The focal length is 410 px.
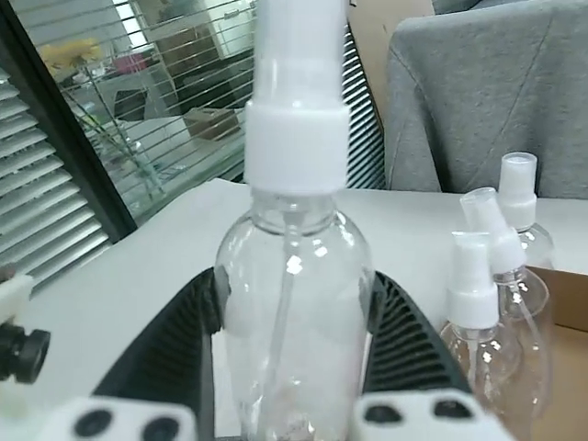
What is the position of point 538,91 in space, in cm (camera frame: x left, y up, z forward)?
(-22.3, 12.2, 39.3)

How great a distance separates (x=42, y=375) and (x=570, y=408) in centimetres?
45.4

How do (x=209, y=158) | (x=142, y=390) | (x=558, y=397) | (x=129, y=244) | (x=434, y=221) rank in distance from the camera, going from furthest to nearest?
(x=209, y=158)
(x=129, y=244)
(x=434, y=221)
(x=558, y=397)
(x=142, y=390)

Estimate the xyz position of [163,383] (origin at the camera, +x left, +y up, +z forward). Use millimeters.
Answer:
(28, -32, 83)

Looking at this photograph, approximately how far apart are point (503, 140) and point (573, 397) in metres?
0.28

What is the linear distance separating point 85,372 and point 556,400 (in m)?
0.39

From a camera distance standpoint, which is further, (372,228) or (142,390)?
(372,228)

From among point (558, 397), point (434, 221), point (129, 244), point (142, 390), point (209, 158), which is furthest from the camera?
point (209, 158)

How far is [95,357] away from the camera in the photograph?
414 millimetres

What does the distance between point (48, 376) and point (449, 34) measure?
53.0 cm

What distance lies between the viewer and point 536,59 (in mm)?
378

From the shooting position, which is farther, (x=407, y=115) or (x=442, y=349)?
(x=407, y=115)

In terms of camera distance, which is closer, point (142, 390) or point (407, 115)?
point (142, 390)

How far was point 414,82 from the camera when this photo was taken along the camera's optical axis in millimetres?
474

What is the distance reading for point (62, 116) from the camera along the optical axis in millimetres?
573

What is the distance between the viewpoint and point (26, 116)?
550mm

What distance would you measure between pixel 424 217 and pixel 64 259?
49.7cm

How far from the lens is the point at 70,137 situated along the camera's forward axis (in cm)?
58.3

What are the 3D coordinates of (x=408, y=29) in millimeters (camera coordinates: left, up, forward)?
(-115, 209, 454)

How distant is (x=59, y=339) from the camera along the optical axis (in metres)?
0.46

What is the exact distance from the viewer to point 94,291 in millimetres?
519

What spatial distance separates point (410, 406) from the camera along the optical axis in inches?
3.03

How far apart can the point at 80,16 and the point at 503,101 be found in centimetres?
59.6
